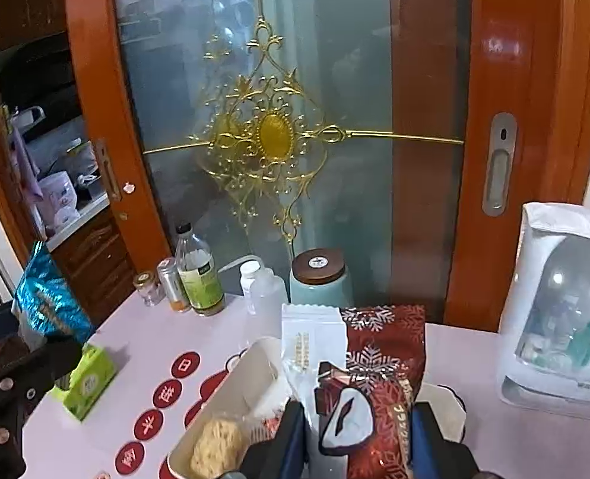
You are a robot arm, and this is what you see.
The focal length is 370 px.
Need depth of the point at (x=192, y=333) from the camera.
0.691 m.
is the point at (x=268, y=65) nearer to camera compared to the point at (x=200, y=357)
Yes.
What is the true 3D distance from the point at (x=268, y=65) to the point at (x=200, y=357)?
0.513 m.
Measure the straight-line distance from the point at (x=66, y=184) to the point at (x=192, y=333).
1.175 m.
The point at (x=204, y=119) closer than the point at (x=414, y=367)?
No.
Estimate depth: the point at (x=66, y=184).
1.388 m.
